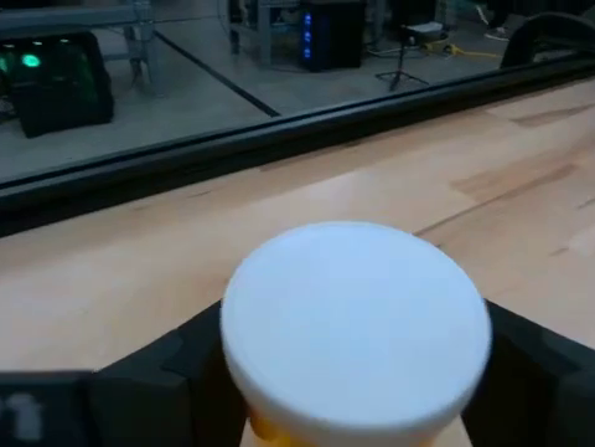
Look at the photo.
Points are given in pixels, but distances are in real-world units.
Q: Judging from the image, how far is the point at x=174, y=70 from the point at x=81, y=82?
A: ~0.981 m
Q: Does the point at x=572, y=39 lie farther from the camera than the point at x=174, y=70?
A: No.
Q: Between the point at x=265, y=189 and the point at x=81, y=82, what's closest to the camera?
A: Should be the point at x=265, y=189.
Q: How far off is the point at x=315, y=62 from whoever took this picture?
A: I'd say 2.917 m.
